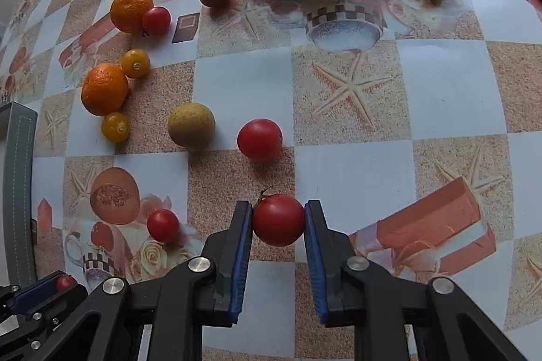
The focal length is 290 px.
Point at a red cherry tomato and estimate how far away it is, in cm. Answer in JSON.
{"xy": [277, 214], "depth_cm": 10.9}
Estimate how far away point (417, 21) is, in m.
0.156
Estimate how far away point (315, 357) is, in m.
0.128
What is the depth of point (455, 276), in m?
0.121
